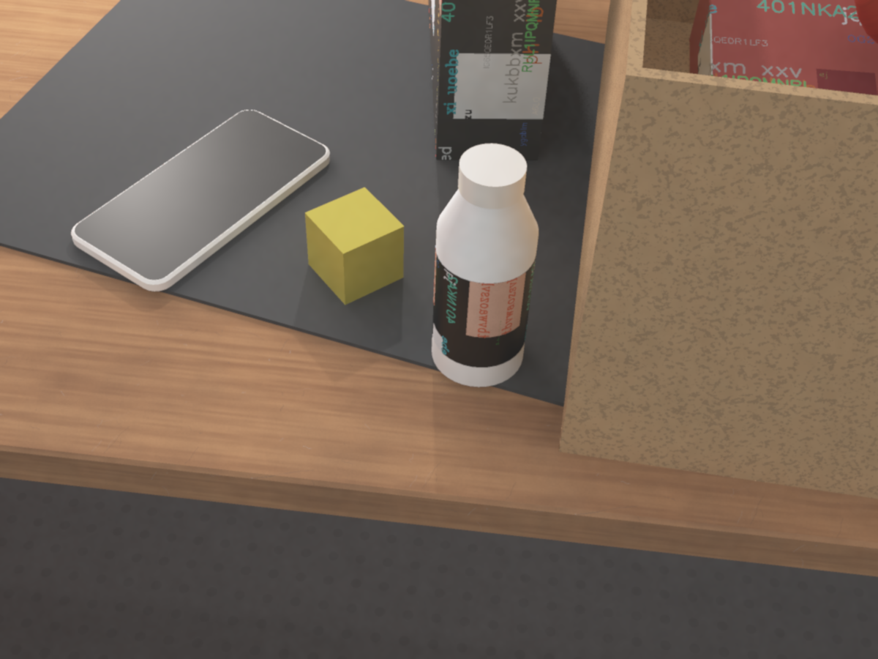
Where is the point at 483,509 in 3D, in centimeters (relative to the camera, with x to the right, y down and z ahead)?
(2.1, 8.6, 55.2)

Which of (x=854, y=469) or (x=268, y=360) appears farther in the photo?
(x=268, y=360)

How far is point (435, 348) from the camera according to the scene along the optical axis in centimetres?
59.3

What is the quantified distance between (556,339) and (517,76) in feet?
0.53

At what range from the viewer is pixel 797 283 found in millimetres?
465

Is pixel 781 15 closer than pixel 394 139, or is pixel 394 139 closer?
pixel 781 15

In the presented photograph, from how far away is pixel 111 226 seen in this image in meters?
0.65

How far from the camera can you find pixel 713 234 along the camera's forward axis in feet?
1.49

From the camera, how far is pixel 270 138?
2.331ft

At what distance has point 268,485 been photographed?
55.8 centimetres

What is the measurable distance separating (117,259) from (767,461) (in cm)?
35.7

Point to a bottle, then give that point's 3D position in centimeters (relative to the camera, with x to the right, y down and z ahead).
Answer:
[483,269], at (2.1, -2.7, 53.1)

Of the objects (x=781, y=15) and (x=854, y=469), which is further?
(x=781, y=15)

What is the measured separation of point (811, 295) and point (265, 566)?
1.04m

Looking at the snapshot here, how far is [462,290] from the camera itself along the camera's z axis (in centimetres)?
54.5

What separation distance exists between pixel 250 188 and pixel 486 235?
0.681ft

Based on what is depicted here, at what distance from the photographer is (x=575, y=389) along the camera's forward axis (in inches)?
21.02

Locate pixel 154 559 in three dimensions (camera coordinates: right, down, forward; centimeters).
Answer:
(-34.2, 27.6, 139.7)
